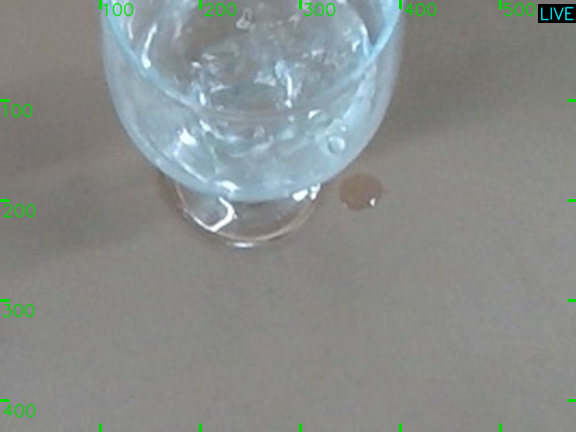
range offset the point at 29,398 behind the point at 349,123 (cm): 16.1
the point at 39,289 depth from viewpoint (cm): 35.6
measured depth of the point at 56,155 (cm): 36.5
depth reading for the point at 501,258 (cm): 37.2
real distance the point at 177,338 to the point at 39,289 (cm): 6.4
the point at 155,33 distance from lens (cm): 18.3
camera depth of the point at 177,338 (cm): 35.7
